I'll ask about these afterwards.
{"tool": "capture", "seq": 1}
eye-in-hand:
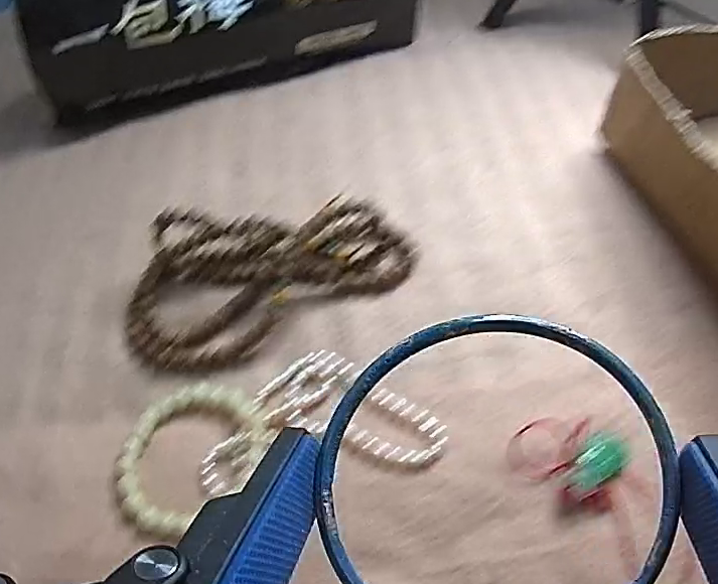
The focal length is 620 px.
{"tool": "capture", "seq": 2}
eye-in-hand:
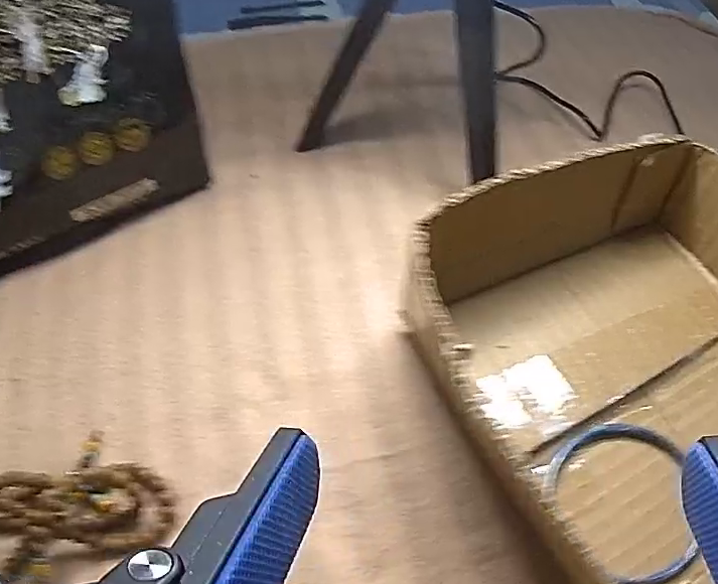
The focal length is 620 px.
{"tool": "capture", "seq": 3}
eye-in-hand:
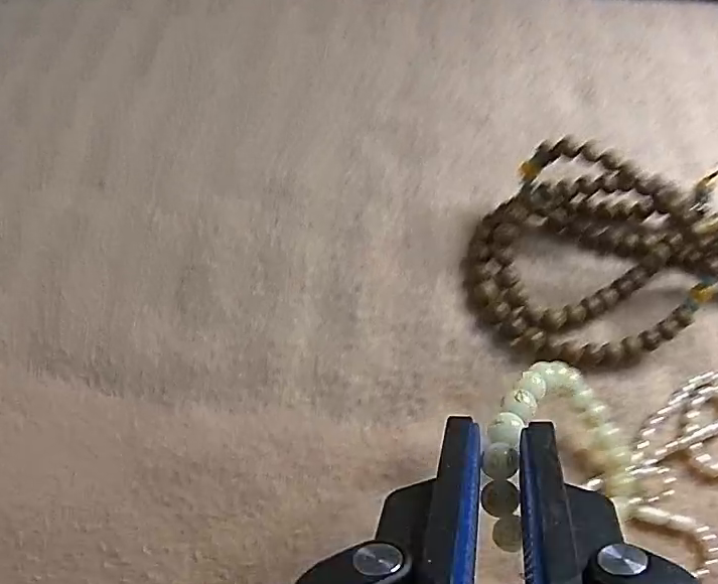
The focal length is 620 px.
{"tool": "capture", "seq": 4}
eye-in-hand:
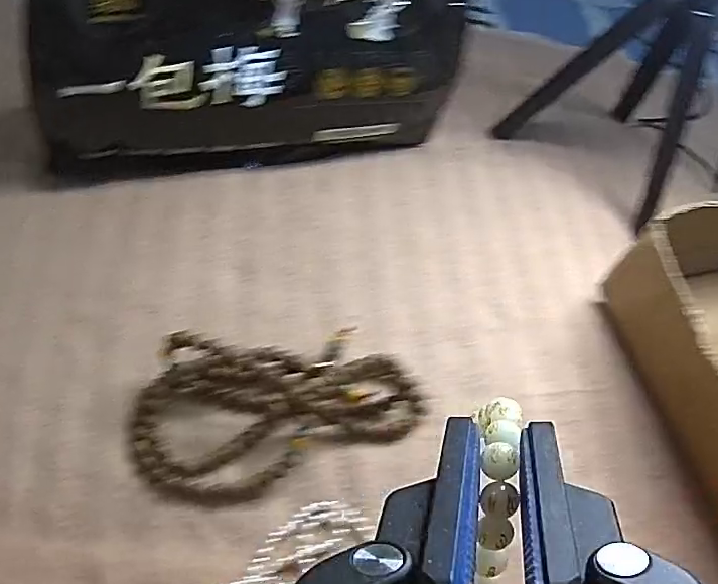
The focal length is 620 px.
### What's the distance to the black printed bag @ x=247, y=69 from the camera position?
~29.5 centimetres.

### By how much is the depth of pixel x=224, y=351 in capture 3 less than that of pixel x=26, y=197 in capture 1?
14.0 centimetres.

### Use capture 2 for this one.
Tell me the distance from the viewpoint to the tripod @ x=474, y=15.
~26.8 centimetres.

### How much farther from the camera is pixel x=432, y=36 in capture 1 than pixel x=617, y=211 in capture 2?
9.2 centimetres.

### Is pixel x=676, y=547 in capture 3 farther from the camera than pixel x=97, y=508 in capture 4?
No.

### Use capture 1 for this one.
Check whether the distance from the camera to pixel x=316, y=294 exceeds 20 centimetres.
Yes.

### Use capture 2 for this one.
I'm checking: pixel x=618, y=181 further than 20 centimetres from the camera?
Yes.

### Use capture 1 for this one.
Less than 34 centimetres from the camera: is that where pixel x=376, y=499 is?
Yes.

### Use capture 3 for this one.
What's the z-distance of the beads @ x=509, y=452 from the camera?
~11.8 centimetres.

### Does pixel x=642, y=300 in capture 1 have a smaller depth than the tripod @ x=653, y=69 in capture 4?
Yes.

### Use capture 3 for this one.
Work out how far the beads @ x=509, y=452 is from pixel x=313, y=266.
~8.5 centimetres.

